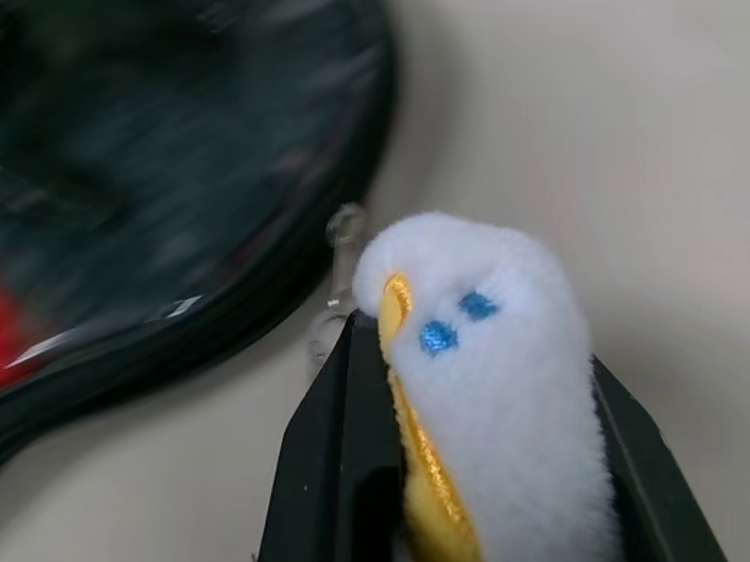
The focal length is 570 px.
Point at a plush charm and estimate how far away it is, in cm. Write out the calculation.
Pixel: (482, 327)
Endpoints: (400, 426), (591, 397)
Size in pixels = sqrt((591 - 400)^2 + (426 - 397)^2) = 193 px
Physical size ≈ 2.3 cm
Distance from the camera = focal length * physical size / size in pixels = 570 * 2.3 / 193 = 6.8 cm
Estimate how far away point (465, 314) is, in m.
0.068
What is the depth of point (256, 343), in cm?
15.9
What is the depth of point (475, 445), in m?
0.060
